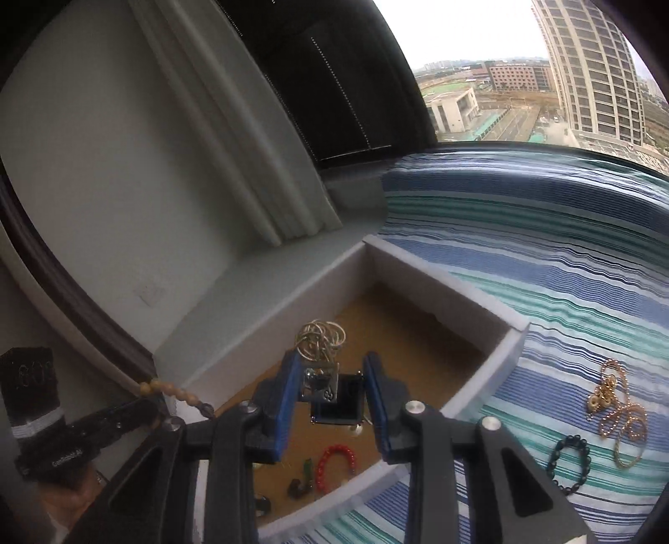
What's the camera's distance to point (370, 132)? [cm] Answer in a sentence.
Its depth is about 67.7cm.
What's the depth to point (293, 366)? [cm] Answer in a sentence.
It's 10.9cm away.
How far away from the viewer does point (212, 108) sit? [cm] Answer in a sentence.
That's 50.1cm.
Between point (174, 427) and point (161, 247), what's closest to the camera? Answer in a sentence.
I'd say point (174, 427).
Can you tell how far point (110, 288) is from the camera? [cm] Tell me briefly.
Somewhere near 64.7cm.
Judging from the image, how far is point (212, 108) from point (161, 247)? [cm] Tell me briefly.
About 48.6cm.
